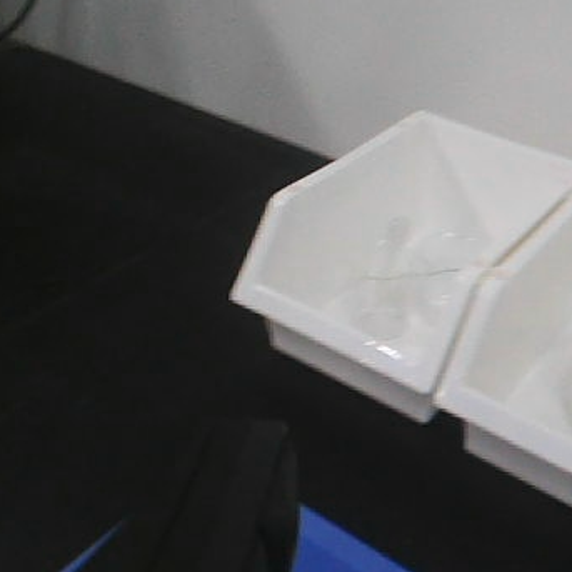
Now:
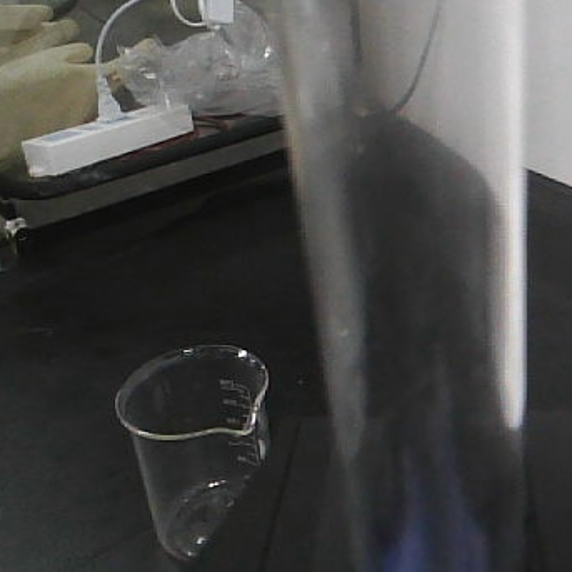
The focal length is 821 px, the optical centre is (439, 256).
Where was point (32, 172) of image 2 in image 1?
out of view
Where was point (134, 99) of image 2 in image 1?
out of view
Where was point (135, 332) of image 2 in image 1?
out of view
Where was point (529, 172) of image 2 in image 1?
[158, 97]
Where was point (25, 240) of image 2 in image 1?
out of view
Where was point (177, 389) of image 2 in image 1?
out of view
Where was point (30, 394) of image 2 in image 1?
out of view
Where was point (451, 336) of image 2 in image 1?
moved
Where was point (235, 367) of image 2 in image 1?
out of view
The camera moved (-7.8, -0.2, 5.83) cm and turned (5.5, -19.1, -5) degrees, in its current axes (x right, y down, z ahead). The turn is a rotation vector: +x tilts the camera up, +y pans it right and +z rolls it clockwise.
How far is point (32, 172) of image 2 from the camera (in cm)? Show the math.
In image 1: out of view, so can't triangulate
Depth by eye: about 75.0 cm
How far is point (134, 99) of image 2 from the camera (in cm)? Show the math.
In image 1: out of view, so can't triangulate
Depth by eye: about 82.0 cm
